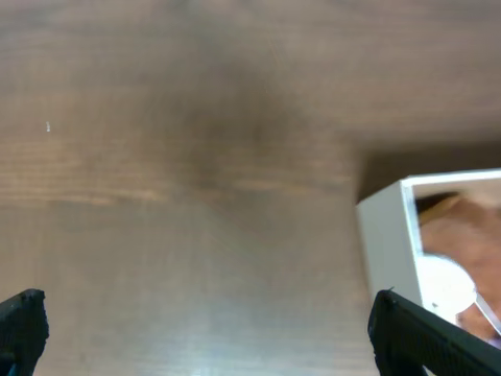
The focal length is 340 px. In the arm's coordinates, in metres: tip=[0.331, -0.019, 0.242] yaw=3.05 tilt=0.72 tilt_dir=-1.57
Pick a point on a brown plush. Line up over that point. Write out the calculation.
Brown plush: at (468, 234)
Spot straight below the gripper: (220, 288)
Offset right in the image ~ 0.188 m
Offset up in the image ~ 0.042 m
Image right, in the arm's axes = (cos(yaw), sin(yaw)) = (cos(3.05), sin(3.05)) = (-0.996, 0.091)
Image up, in the arm's axes = (-sin(yaw), cos(yaw)) = (-0.091, -0.996)
Move = offset right * image right + offset up * image up = 0.188 * (-0.996, 0.091) + 0.042 * (-0.091, -0.996) = (-0.191, -0.025) m
Target = tip + move = (0.331, -0.019) + (-0.191, -0.025) = (0.140, -0.044) m
Distance to move = sqrt((-0.191)**2 + (-0.025)**2) = 0.193 m
Lined up to begin with (within 0.02 m)? 0.193 >= 0.02, so no
